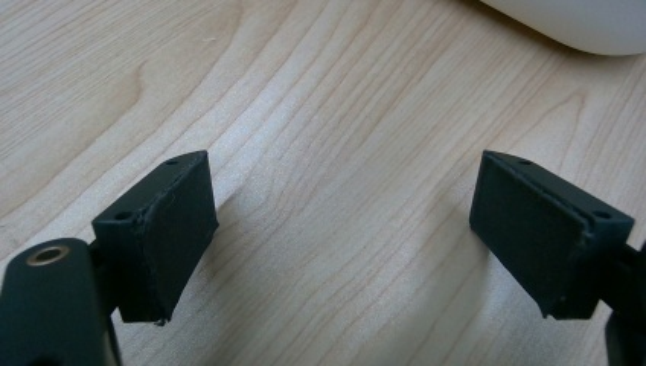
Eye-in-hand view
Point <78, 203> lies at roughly 13.0 centimeters from the camera.
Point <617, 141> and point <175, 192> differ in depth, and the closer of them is point <175, 192>.
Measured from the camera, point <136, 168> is 13.4 centimeters away.
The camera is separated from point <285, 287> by 12.4 centimeters.
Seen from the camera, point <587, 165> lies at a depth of 14.5 centimeters.
